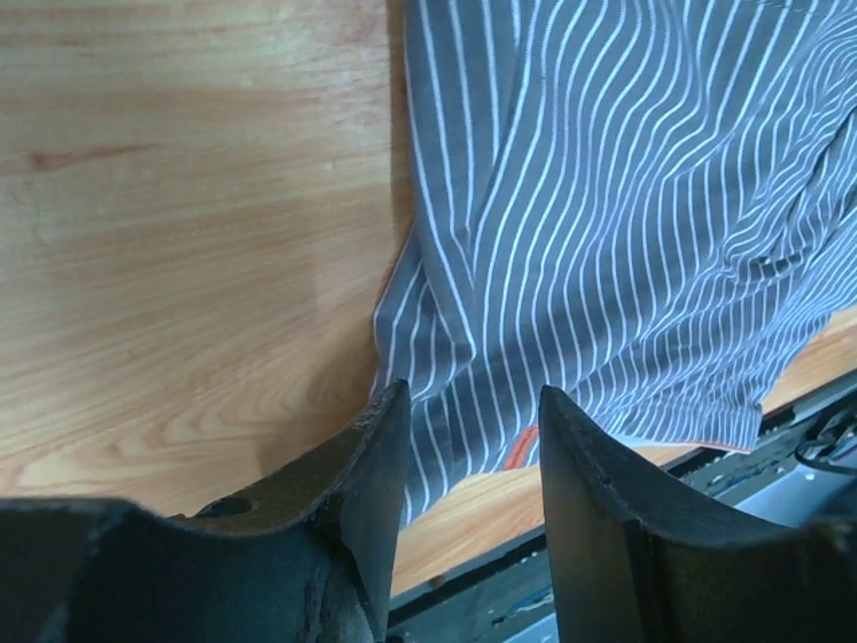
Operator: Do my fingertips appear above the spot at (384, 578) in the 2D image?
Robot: yes
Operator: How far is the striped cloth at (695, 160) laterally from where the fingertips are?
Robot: 75 mm to the right
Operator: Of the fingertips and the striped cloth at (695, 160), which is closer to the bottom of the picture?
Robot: the fingertips
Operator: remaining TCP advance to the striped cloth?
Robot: 87 mm
